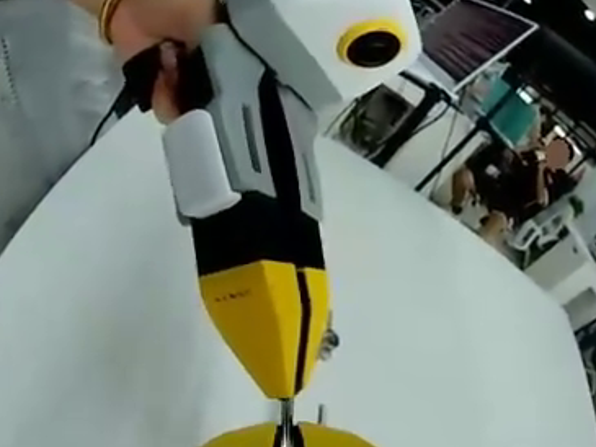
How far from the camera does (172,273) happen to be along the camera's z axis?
254mm

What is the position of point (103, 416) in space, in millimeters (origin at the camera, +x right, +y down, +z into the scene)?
(-116, 113, 158)

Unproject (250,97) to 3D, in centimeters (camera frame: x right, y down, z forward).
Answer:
(-1.6, -4.5, 11.5)

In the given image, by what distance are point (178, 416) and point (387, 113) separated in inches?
88.95

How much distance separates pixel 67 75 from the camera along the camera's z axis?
253 mm

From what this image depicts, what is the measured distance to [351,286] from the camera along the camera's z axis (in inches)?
13.80

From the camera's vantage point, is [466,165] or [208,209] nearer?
[208,209]

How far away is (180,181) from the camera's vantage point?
0.097m

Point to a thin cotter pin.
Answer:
(286, 416)

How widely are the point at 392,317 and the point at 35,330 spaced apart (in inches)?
13.07

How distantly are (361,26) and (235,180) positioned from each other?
0.078m

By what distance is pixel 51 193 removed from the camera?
0.777 ft

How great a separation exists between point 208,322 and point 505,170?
7.569ft

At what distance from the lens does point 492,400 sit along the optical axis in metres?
0.356

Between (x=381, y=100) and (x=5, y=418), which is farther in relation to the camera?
(x=381, y=100)

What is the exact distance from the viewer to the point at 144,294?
0.229 meters

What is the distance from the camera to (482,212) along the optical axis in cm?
212.0

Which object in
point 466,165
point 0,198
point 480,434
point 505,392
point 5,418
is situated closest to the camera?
point 5,418
